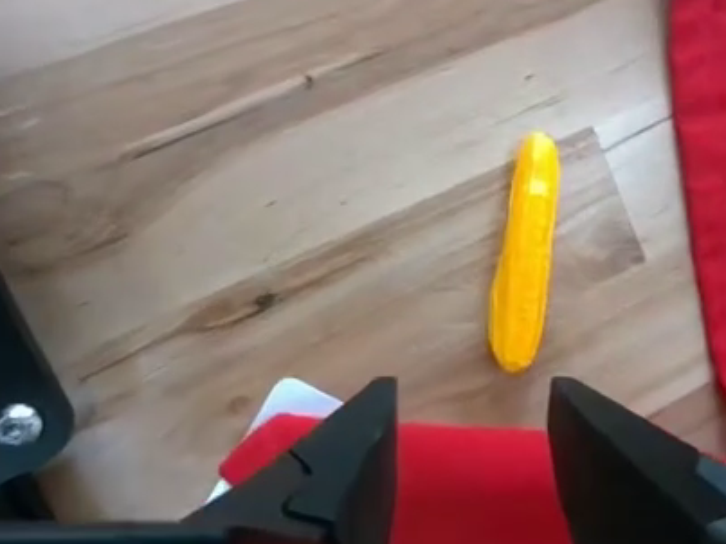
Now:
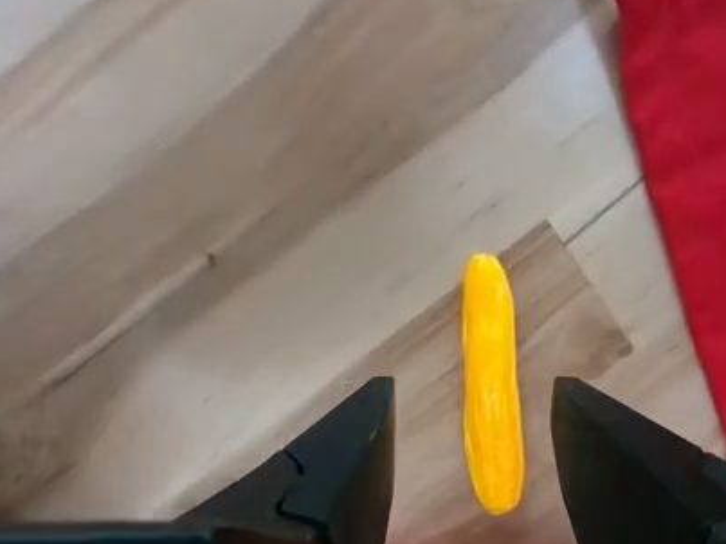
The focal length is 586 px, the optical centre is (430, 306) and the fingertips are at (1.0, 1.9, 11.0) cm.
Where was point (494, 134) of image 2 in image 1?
[564, 44]
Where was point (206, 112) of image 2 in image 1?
out of view
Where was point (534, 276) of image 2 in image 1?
[575, 170]
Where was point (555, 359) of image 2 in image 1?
[581, 248]
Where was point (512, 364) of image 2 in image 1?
[549, 233]
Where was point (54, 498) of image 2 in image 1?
[99, 266]
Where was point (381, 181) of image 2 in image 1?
[465, 56]
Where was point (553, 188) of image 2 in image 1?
[603, 102]
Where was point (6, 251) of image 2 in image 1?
[134, 25]
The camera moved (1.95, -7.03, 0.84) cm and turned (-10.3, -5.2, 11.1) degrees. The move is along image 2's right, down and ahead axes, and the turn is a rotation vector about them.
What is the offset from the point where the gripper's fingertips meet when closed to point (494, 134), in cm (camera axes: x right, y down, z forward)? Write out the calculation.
Match in image 1: (564, 44)
Lens distortion: small
With the camera's turn undone = (564, 44) rotated by (10.3, 5.2, -11.1) degrees = (568, -133)
Parallax in y = -133 − 134 = -267 px
Pixels from centre = -133 − 306 = -439 px
Depth = (focal length × move down − pixels from centre × move ahead) ÷ parallax = (586 × (-7.03) − (-439) × 0.84) ÷ (-267) = (-4119.58 − (-368.76)) ÷ (-267) = -3750.82 ÷ (-267) = 14.0 cm
Right of the camera = (x − centre x) × depth ÷ focal length = (494 − 430) × 14.0 ÷ 586 = 1.5 cm
Down from the camera = (y − centre y) × depth ÷ focal length = (134 − 306) × 14.0 ÷ 586 = -4.1 cm
From the fingertips = (right, down, depth) − fingertips = (1.5, -4.1, 14.0) − (1.0, 1.9, 11.0) = (0.5, -6.0, 3.0) cm
If I closed now, would that point be between the fingertips? no
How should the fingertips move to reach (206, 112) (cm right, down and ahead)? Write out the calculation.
Match in image 1: out of view, so can't triangulate
Depth by eye ≈ 13.2 cm
Right of the camera = (x − centre x) × depth ÷ focal length = (206 − 430) × 13.2 ÷ 586 = -5.0 cm
Down from the camera = (y − centre y) × depth ÷ focal length = (112 − 306) × 13.2 ÷ 586 = -4.4 cm
From the fingertips = (right, down, depth) − fingertips = (-5.0, -4.4, 13.2) − (1.0, 1.9, 11.0) = (-6.0, -6.3, 2.2) cm
If I closed now, would that point be between the fingertips? no
